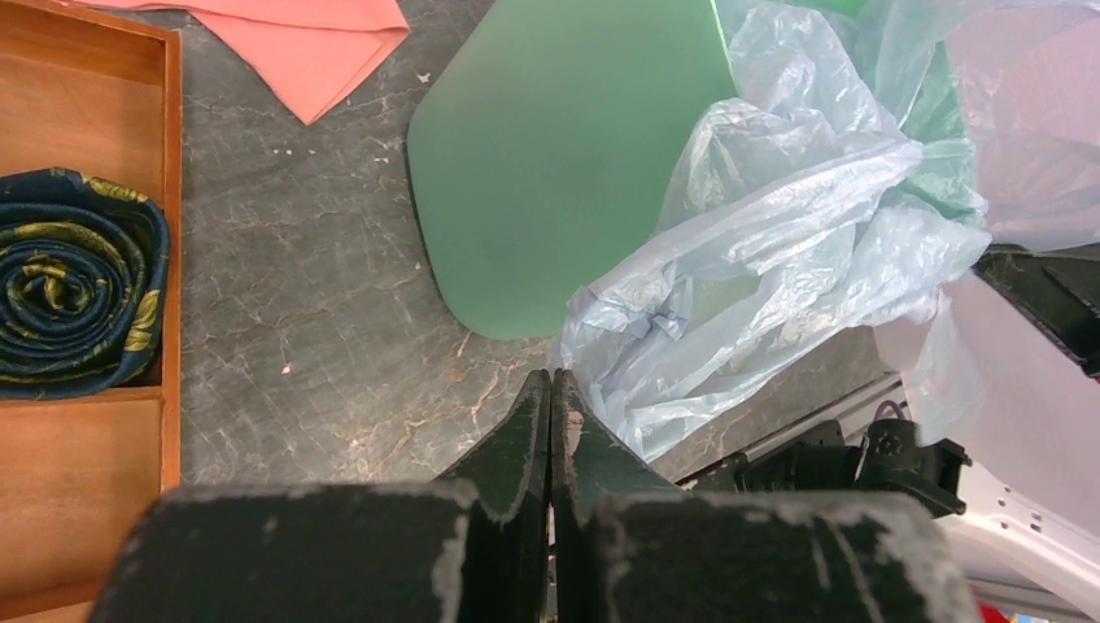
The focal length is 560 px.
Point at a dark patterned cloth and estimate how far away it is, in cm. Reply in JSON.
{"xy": [86, 243], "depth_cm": 24.2}
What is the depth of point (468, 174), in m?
0.297
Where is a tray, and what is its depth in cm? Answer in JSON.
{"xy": [90, 64], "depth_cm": 27.7}
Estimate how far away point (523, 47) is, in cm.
24.3
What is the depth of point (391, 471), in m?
0.344
